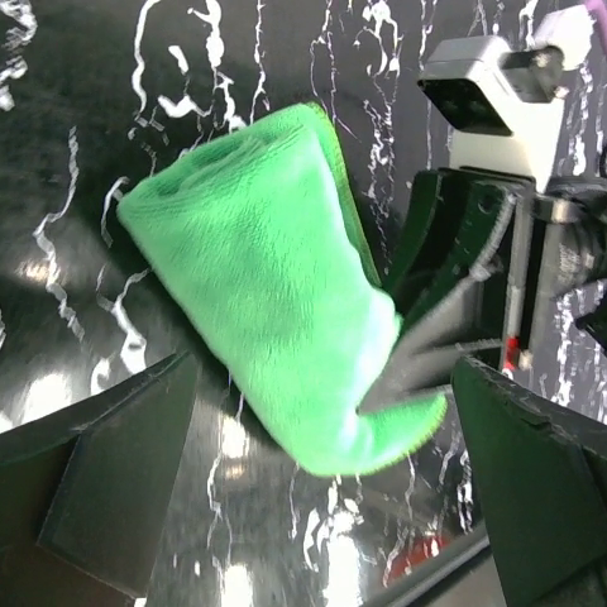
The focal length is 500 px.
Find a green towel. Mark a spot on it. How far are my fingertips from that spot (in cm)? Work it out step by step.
Where the fingertips would meet: at (324, 372), depth ≈ 14.9 cm
Green towel: at (248, 230), depth ≈ 18.0 cm
Ahead = object depth − fingertip depth = 18.0 − 14.9 = 3.1 cm
Right of the fingertips ≈ -2.8 cm
Down from the fingertips ≈ -4.7 cm
Total distance = √(ahead² + right² + down²) = √(3.1² + (-2.8)² + (-4.7)²) = 6.3 cm
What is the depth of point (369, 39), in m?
0.289
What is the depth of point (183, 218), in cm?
18.2
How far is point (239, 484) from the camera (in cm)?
26.0
